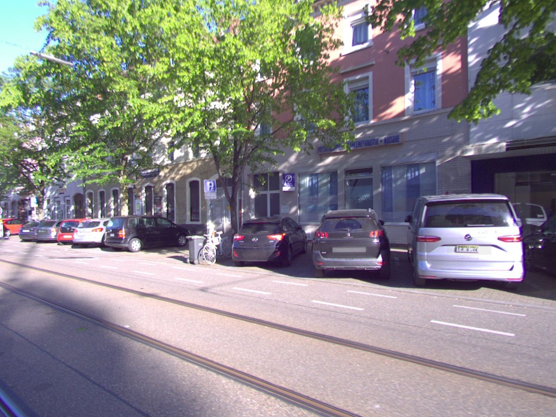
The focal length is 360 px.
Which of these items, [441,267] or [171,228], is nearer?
[441,267]

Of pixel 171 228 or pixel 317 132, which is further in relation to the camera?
pixel 171 228

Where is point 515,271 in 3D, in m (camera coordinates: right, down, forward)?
(4.20, 1.09, 6.80)

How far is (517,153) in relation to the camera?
40.5 ft

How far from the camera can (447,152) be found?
1356cm

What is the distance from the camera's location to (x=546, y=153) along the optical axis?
39.1 ft

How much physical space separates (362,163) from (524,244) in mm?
8968

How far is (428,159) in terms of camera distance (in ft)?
45.9

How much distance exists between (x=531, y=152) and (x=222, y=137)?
9.83m

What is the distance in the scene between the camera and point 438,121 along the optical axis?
1376 cm

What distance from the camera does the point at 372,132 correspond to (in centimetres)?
1519

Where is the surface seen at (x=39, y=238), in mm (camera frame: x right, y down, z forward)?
(-14472, 1778, 20903)

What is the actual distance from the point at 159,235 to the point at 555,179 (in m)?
16.7

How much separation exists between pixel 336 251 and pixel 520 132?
8.19 m

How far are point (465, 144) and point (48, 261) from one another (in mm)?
15249

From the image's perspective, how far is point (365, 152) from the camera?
1537 centimetres

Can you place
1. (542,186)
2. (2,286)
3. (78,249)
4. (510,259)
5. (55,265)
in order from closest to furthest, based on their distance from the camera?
(510,259) → (2,286) → (55,265) → (542,186) → (78,249)

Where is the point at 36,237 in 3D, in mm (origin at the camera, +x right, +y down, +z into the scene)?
(-14652, 1708, 20907)

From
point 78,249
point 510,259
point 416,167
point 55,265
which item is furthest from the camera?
point 78,249

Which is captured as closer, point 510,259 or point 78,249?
point 510,259

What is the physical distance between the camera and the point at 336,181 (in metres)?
16.3

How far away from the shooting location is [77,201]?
3190 cm

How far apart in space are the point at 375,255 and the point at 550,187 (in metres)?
12.2
